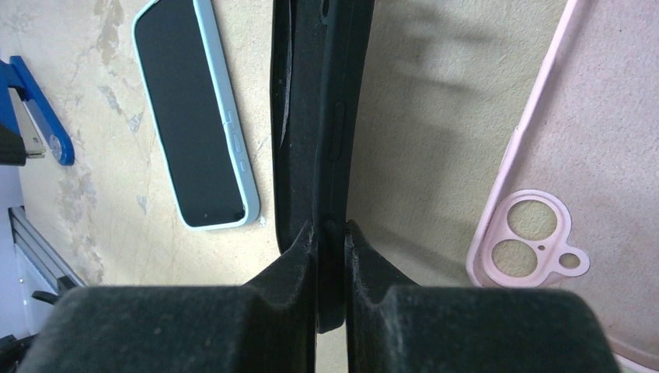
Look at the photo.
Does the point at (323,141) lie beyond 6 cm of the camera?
yes

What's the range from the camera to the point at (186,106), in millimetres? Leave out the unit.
212

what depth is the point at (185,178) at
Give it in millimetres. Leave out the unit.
229

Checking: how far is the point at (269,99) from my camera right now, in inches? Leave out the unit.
7.4

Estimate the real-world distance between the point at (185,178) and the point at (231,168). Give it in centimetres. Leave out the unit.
5.0

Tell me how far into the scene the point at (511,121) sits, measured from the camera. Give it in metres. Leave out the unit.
0.124

